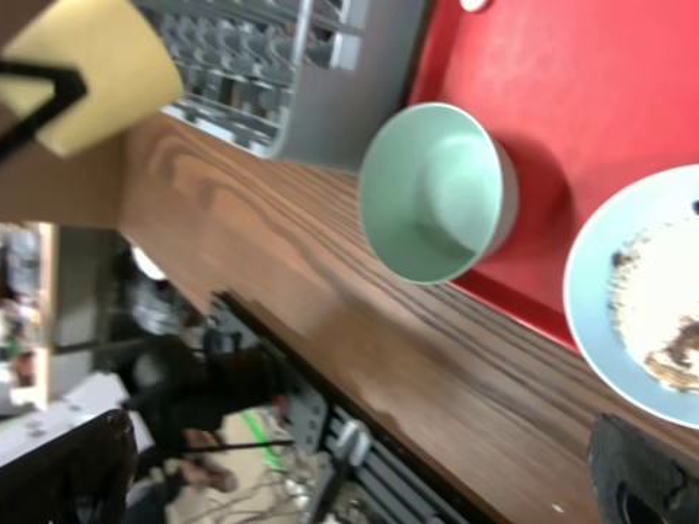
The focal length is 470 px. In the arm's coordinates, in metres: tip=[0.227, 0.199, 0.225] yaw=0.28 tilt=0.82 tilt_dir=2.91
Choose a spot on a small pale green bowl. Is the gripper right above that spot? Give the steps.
Small pale green bowl: pixel (439, 181)
Where the gripper would land: (640, 310)
Offset right in the picture ≈ -0.142 m
Offset up in the picture ≈ 0.080 m
Picture right, in the arm's axes = (cos(yaw), sin(yaw)) = (cos(0.28), sin(0.28)) = (0.961, 0.276)
Picture up, in the arm's axes = (-sin(yaw), cos(yaw)) = (-0.276, 0.961)
Move = offset right × picture right + offset up × picture up = -0.142 × (0.961, 0.276) + 0.080 × (-0.276, 0.961) = (-0.159, 0.038) m
New position = tip + move = (0.227, 0.199) + (-0.159, 0.038) = (0.068, 0.237) m
Length of the move = √((-0.159)² + 0.038²) = 0.163 m
Lined up (within 0.02 m)? 0.163 ≥ 0.02, so no
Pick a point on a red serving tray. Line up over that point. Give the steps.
Red serving tray: pixel (619, 89)
Where the gripper would land: (640, 310)
Offset right in the picture ≈ -0.018 m
Offset up in the picture ≈ 0.125 m
Picture right, in the arm's axes = (cos(yaw), sin(yaw)) = (cos(0.28), sin(0.28)) = (0.961, 0.276)
Picture up, in the arm's axes = (-sin(yaw), cos(yaw)) = (-0.276, 0.961)
Move = offset right × picture right + offset up × picture up = -0.018 × (0.961, 0.276) + 0.125 × (-0.276, 0.961) = (-0.052, 0.115) m
New position = tip + move = (0.227, 0.199) + (-0.052, 0.115) = (0.175, 0.314) m
Length of the move = √((-0.052)² + 0.115²) = 0.126 m
Lined up before moving (within 0.02 m)? 0.126 ≥ 0.02, so no
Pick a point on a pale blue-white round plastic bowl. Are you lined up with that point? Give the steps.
Pale blue-white round plastic bowl: pixel (654, 201)
Where the gripper would land: (640, 310)
Offset right in the picture ≈ 0.005 m
Offset up in the picture ≈ 0.059 m
Picture right, in the arm's axes = (cos(yaw), sin(yaw)) = (cos(0.28), sin(0.28)) = (0.961, 0.276)
Picture up, in the arm's axes = (-sin(yaw), cos(yaw)) = (-0.276, 0.961)
Move = offset right × picture right + offset up × picture up = 0.005 × (0.961, 0.276) + 0.059 × (-0.276, 0.961) = (-0.011, 0.058) m
New position = tip + move = (0.227, 0.199) + (-0.011, 0.058) = (0.216, 0.257) m
Length of the move = √((-0.011)² + 0.058²) = 0.059 m
Lined up (within 0.02 m)? 0.059 ≥ 0.02, so no
